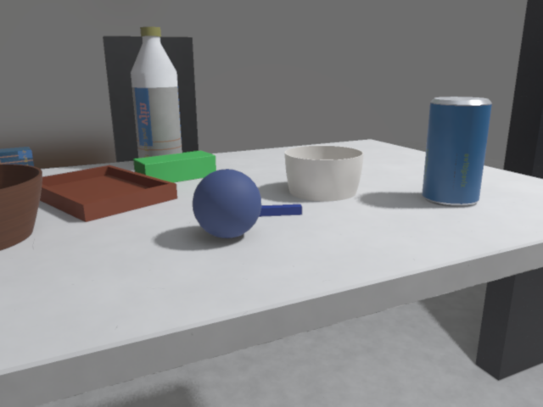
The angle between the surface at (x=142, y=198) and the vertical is 0°.
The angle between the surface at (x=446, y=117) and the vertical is 0°.
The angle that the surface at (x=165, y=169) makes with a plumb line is 0°.
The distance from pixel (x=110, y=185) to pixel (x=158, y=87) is 17.3 cm.
